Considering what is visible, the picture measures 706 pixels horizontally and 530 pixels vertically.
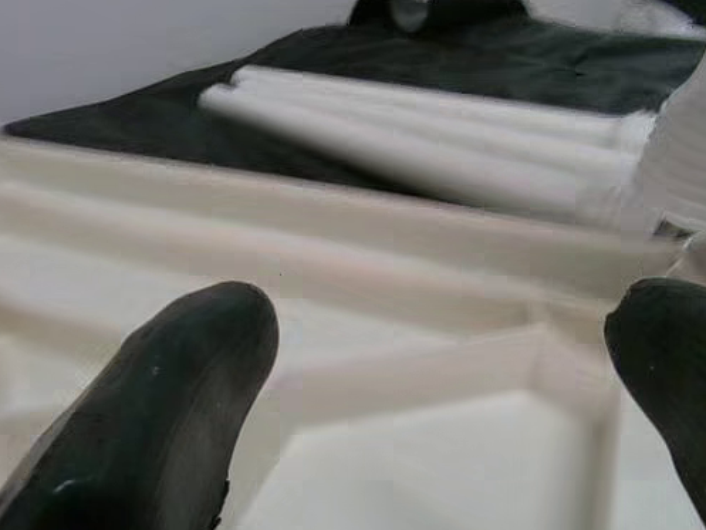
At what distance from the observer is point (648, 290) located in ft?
0.29

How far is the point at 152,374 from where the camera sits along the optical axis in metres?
0.07

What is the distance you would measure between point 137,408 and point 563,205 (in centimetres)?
30.8

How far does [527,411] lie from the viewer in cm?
20.3

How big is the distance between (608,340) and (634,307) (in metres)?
0.01

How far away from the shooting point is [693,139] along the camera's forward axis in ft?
0.69

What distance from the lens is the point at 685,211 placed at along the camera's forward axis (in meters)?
0.22

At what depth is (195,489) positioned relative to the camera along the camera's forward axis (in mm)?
71

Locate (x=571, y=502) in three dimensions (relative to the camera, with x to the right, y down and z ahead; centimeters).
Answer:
(6.6, 7.2, 16.7)

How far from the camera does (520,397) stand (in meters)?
0.21

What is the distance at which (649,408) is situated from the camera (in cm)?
8.7

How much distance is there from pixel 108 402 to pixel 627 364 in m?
0.08

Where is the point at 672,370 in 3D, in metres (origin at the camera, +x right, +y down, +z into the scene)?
(0.047, 0.015, 0.080)

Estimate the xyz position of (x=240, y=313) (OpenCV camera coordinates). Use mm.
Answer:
(-17, 8, 91)

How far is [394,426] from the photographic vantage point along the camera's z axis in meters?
0.21
